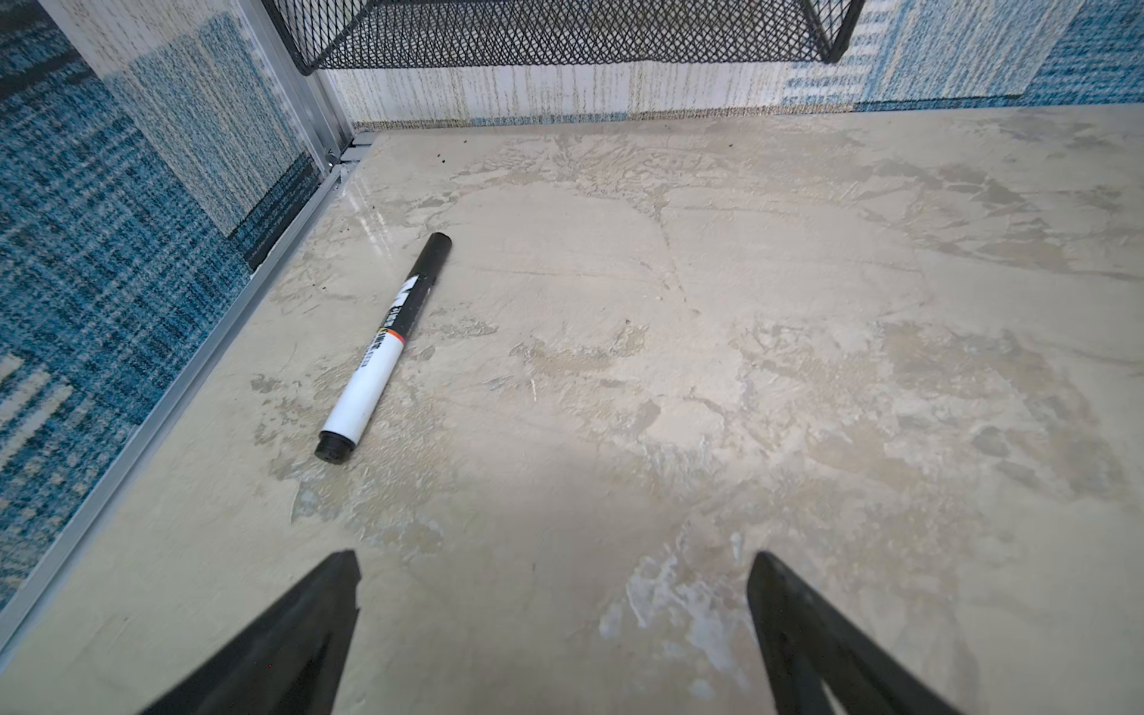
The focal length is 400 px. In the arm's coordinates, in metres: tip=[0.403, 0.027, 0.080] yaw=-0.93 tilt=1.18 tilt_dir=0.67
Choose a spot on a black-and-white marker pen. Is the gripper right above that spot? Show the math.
Black-and-white marker pen: at (386, 346)
Where the gripper would land: (560, 623)
Gap right in the image ≈ -0.086 m
Gap up in the image ≈ 0.114 m
Image right, in the arm's axes = (cos(yaw), sin(yaw)) = (cos(-0.93), sin(-0.93)) = (0.598, -0.802)
Image up, in the arm's axes = (-sin(yaw), cos(yaw)) = (0.802, 0.598)
Move = gap right × image right + gap up × image up = -0.086 × (0.598, -0.802) + 0.114 × (0.802, 0.598) = (0.040, 0.137) m
Goal = tip + move = (0.403, 0.027) + (0.040, 0.137) = (0.443, 0.164) m
Distance to move = √(0.040² + 0.137²) = 0.143 m
Lined up (within 0.02 m)? 0.143 ≥ 0.02, so no
